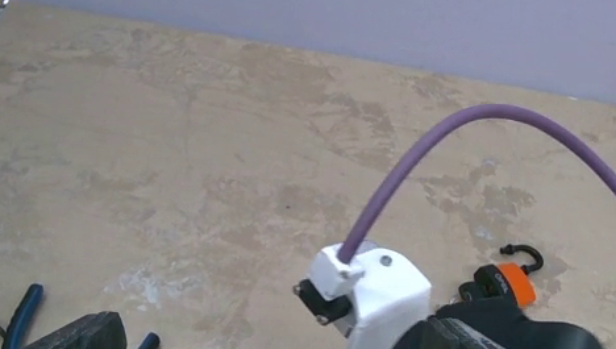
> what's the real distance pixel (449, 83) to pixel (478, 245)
about 240 mm
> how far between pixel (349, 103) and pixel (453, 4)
about 161 mm
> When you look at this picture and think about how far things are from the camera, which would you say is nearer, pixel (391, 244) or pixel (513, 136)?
pixel (391, 244)
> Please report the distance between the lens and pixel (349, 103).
about 661 mm
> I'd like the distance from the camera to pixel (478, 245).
about 563 mm
